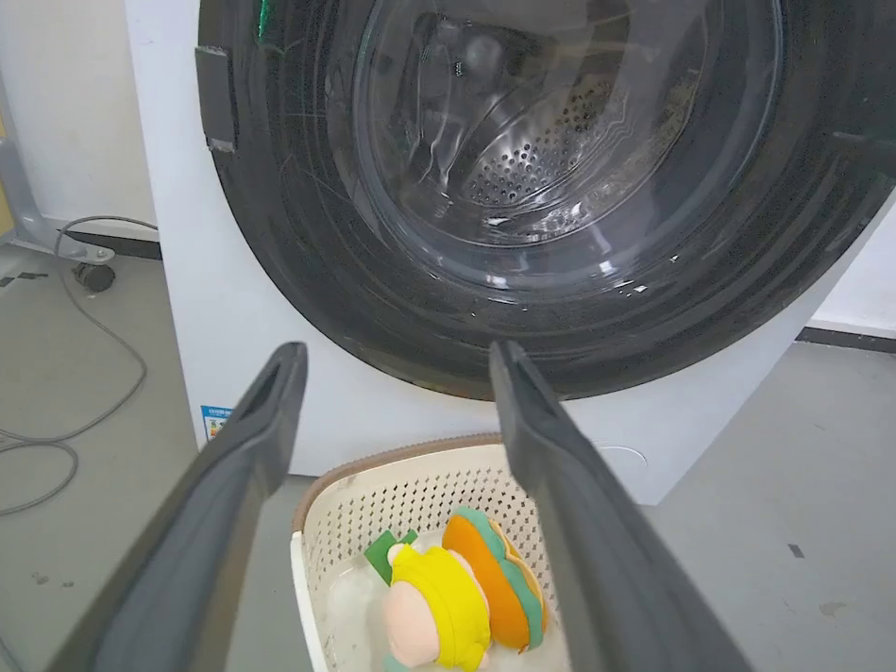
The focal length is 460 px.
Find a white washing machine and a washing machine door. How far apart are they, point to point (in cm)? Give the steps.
White washing machine: pixel (185, 284), depth ~ 42.2 cm
Washing machine door: pixel (336, 284), depth ~ 38.9 cm
Difference across the image ~ 14.4 cm
Depth difference = 42.2 - 38.9 = 3.3 cm
Distance = sqrt(difference across the image**2 + depth difference**2) = sqrt(14.4**2 + 3.3**2) = 14.8 cm
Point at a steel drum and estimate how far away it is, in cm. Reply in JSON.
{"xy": [553, 142], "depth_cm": 40.3}
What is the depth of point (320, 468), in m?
0.581
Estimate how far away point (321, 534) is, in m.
0.471
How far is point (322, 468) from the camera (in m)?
0.581
